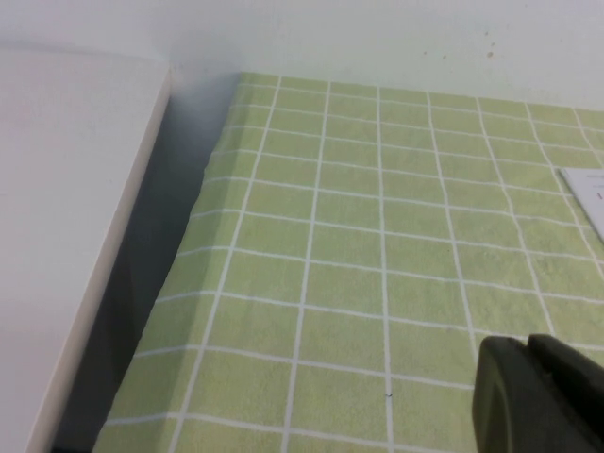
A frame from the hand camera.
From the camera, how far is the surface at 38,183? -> about 41.7cm
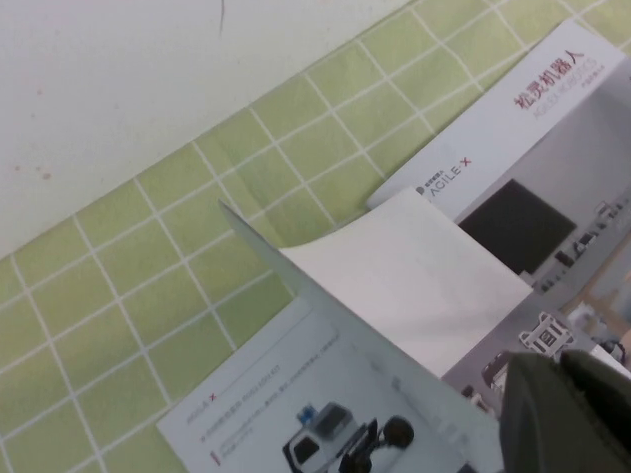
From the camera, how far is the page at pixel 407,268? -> about 41.1cm
